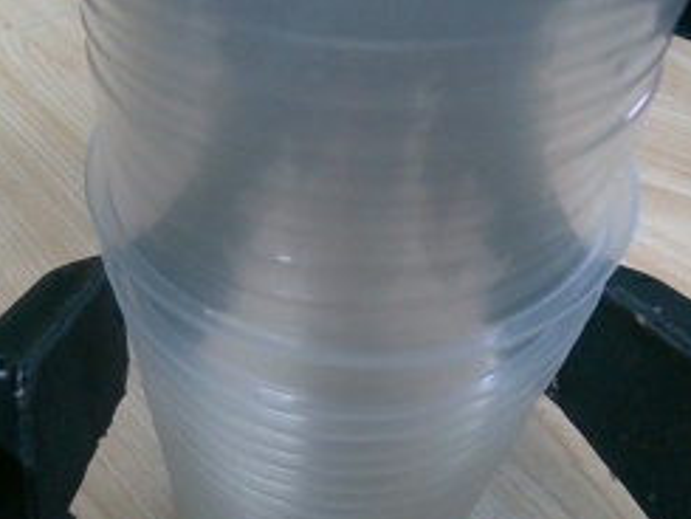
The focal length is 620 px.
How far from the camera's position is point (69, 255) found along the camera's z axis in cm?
19.9

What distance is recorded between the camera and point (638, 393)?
3.33 inches

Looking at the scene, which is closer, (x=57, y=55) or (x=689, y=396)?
(x=689, y=396)

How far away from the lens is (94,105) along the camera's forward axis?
0.26 m

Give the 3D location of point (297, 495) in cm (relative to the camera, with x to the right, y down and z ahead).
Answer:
(-0.6, 3.0, 7.8)

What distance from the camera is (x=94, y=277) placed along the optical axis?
8.5 cm

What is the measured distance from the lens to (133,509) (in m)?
0.14

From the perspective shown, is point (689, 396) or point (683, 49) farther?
point (683, 49)

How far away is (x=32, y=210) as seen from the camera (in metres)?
0.21

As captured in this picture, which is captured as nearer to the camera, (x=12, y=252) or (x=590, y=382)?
(x=590, y=382)

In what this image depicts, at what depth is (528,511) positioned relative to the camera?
154 millimetres

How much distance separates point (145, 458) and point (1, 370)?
10.0 cm

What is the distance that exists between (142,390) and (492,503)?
96mm

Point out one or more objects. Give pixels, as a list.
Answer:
- cups [359,280]

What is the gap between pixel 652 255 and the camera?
0.22 m

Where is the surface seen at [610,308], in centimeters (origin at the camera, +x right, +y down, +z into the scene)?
(3.6, 0.7, 8.9)

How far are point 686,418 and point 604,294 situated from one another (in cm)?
1.9

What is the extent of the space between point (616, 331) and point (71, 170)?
20.6cm
